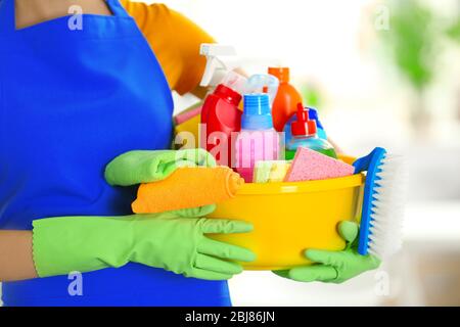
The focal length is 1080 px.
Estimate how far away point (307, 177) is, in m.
1.453
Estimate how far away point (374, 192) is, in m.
1.518
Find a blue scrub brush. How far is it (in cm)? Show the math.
Location: (381, 203)
Edge pixels: (380, 259), (383, 149)
Span in the image = sqrt((383 - 380)**2 + (259 - 149)**2) = 110 px
Actual span ~ 15.4 cm
Depth = focal length * actual span / span in the image = 1080 * 15.4 / 110 = 151.2 cm
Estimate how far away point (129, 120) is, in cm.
156.4
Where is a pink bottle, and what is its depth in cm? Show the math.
Location: (256, 136)
Edge pixels: (249, 182), (261, 94)
Span in the image = sqrt((261 - 249)**2 + (182 - 94)**2) = 89 px
Actual span ~ 12.5 cm
Depth = focal length * actual span / span in the image = 1080 * 12.5 / 89 = 151.7 cm
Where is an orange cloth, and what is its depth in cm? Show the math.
Location: (187, 190)
Edge pixels: (133, 202), (240, 178)
Span in the image = sqrt((240 - 133)**2 + (202 - 178)**2) = 110 px
Actual span ~ 14.6 cm
Depth = focal length * actual span / span in the image = 1080 * 14.6 / 110 = 143.3 cm
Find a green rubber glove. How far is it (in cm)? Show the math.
Location: (139, 243)
Edge pixels: (33, 243), (254, 255)
Span in the image = sqrt((254 - 33)**2 + (255 - 243)**2) = 221 px
Actual span ~ 30.6 cm
Depth = focal length * actual span / span in the image = 1080 * 30.6 / 221 = 149.5 cm
